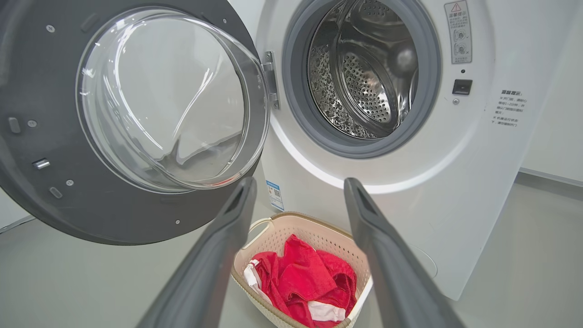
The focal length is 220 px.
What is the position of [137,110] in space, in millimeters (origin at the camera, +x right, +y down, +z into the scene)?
(-210, -99, 301)

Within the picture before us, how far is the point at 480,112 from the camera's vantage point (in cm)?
30.9

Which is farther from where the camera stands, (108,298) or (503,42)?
(108,298)

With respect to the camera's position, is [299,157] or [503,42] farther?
[299,157]

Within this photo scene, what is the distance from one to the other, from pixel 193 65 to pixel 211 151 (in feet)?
0.45

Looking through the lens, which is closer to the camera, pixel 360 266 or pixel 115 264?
pixel 360 266

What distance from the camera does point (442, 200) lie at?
395mm

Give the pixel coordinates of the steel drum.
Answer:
[365,77]

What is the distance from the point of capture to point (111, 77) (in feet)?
0.90

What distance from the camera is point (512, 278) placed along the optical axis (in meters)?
0.52

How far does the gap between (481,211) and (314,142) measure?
1.124ft

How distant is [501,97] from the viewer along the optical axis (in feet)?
0.92

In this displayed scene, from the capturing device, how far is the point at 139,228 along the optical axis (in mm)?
332

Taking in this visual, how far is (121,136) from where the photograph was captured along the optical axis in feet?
0.97

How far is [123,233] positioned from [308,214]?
462mm

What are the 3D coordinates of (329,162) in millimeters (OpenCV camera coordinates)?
(93, -47, 535)

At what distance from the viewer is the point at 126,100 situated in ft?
0.95

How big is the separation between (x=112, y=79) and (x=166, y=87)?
0.211 ft
